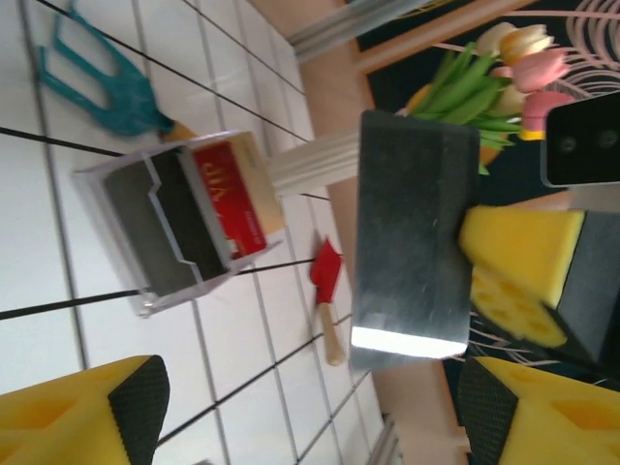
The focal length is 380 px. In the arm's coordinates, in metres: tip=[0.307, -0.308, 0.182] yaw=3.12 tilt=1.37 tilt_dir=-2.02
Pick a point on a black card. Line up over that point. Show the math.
Black card: pixel (412, 243)
Where the gripper would land: left of the picture
Gap right in the picture ~ 0.027 m
Gap up in the picture ~ 0.049 m
Picture right, in the arm's axes = (cos(yaw), sin(yaw)) = (cos(3.12), sin(3.12)) = (-1.000, 0.022)
Picture up, in the arm's axes = (-sin(yaw), cos(yaw)) = (-0.022, -1.000)
Move = gap right * picture right + gap up * picture up = 0.027 * (-1.000, 0.022) + 0.049 * (-0.022, -1.000) = (-0.028, -0.048) m
Goal = tip + move = (0.307, -0.308) + (-0.028, -0.048) = (0.279, -0.356) m
Length of the move = sqrt((-0.028)**2 + (-0.048)**2) = 0.056 m
Lined up before moving (within 0.02 m)? 0.056 >= 0.02, so no
